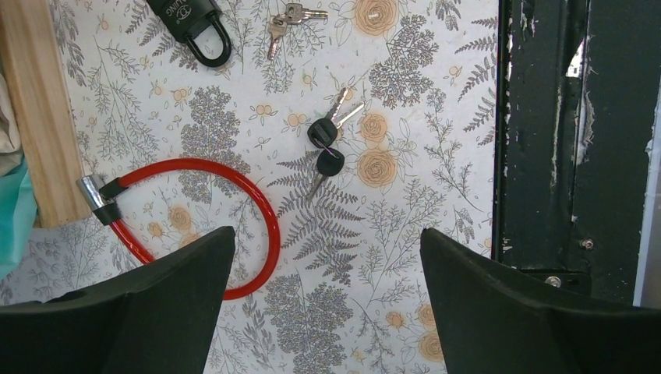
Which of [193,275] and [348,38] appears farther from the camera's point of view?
[348,38]

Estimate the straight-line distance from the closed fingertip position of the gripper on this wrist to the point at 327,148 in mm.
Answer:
198

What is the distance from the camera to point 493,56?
0.302 metres

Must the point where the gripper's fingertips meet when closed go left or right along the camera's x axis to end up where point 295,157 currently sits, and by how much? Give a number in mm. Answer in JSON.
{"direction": "left", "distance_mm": 36}

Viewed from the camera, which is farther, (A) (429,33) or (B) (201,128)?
(B) (201,128)

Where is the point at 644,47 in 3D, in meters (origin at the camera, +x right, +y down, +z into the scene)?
(0.261, -0.120, 0.278)

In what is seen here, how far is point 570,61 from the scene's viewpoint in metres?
0.292

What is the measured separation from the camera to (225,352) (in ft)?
1.412

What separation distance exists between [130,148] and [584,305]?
43.5 centimetres

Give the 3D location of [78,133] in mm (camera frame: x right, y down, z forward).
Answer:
(-302, -68, 394)

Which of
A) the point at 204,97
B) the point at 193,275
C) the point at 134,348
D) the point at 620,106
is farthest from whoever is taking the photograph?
the point at 204,97

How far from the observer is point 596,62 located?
0.938ft

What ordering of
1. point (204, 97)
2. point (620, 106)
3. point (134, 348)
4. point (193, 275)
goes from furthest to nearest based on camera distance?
point (204, 97) > point (620, 106) > point (193, 275) > point (134, 348)

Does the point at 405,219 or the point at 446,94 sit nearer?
the point at 446,94

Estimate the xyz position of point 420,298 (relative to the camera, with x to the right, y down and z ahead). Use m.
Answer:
(0.097, 0.118, 0.367)

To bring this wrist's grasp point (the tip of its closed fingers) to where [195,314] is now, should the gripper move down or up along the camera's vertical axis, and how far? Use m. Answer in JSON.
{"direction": "down", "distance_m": 0.022}

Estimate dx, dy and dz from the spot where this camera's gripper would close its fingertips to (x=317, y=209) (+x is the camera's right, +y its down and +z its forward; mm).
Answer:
(-13, 1, 215)

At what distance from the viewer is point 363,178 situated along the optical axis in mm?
348

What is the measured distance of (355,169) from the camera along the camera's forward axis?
347mm

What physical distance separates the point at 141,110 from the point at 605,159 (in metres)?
0.472

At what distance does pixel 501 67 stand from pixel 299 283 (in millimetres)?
304

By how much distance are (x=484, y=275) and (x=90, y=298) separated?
3.76 inches

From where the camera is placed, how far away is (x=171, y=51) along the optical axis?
35.2 centimetres

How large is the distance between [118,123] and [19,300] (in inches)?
12.65

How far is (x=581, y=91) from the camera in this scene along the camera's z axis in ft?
0.960

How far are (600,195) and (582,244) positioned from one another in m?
0.049

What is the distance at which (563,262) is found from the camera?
33.1 centimetres
